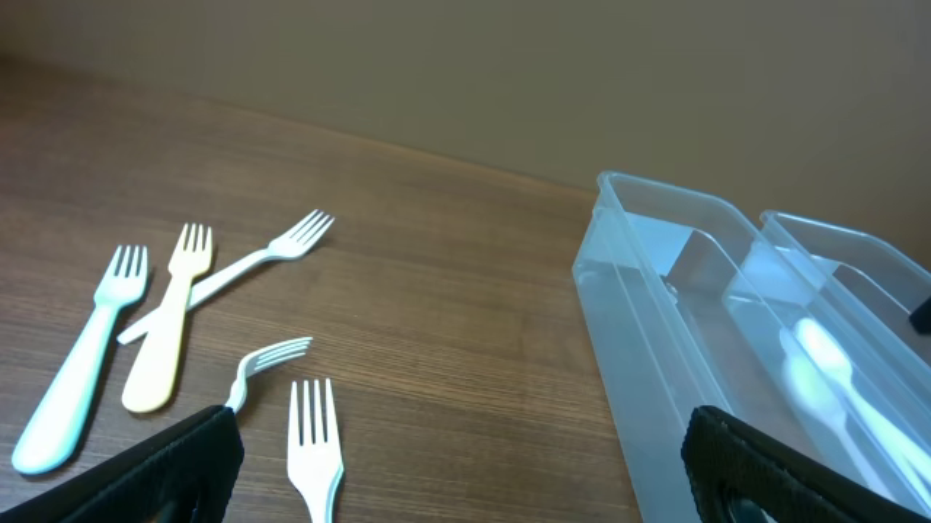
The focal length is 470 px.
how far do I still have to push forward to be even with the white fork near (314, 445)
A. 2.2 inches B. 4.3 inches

B.

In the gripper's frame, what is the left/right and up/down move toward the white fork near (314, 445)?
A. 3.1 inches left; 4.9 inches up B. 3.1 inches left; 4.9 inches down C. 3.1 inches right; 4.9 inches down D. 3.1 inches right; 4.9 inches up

B.

